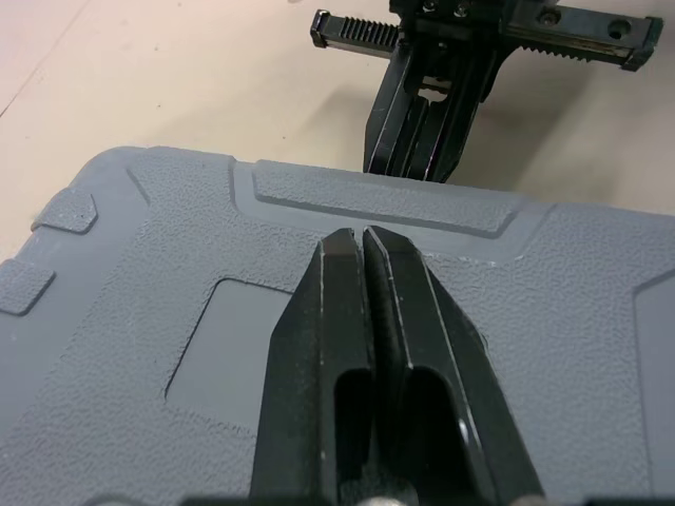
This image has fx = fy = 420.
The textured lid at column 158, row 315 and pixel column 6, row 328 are 41 mm apart.
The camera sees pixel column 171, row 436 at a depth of 83 mm.
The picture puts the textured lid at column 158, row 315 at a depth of 101 mm.
